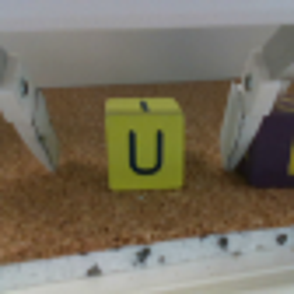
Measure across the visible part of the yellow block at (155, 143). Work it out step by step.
True span ≈ 3.1 cm
Opposite edges: (110, 143), (183, 143)
Span in the image = 183 − 110 = 73 px
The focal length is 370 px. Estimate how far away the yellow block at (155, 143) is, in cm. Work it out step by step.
Depth = focal length × true span / span in the image = 370 × 3.1 / 73 = 15.7 cm
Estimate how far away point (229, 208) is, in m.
0.149
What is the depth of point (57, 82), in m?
0.402
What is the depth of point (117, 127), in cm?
15.2
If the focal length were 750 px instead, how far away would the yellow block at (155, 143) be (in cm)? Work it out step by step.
Depth = focal length × true span / span in the image = 750 × 3.1 / 73 = 31.8 cm
